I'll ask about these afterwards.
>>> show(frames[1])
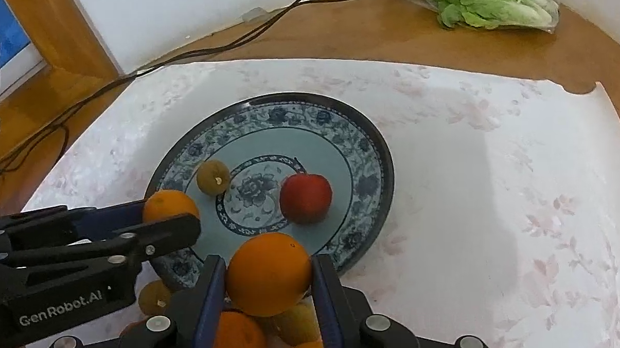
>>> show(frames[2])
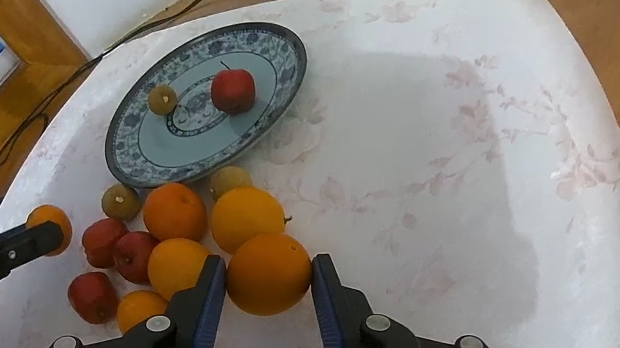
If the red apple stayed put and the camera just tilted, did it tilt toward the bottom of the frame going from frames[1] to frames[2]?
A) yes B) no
A) yes
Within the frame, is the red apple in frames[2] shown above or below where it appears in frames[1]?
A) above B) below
A) above
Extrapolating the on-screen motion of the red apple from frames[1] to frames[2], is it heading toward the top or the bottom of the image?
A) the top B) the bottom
A) the top
